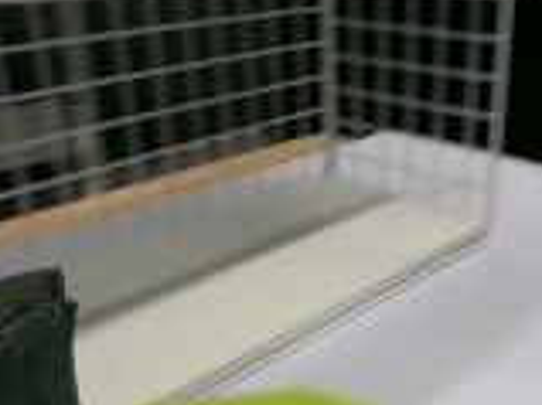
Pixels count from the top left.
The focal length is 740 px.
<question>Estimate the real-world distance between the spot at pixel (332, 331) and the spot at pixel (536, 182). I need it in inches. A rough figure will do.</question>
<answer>12 inches</answer>
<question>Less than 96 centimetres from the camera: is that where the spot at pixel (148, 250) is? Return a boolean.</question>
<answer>True</answer>
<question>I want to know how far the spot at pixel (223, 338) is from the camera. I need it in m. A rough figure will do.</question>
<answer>0.38 metres</answer>
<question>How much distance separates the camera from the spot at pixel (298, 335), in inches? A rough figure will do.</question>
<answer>15 inches</answer>
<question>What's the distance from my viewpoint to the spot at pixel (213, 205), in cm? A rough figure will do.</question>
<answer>59 centimetres</answer>
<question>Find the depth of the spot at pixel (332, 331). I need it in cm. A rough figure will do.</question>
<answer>41 centimetres</answer>
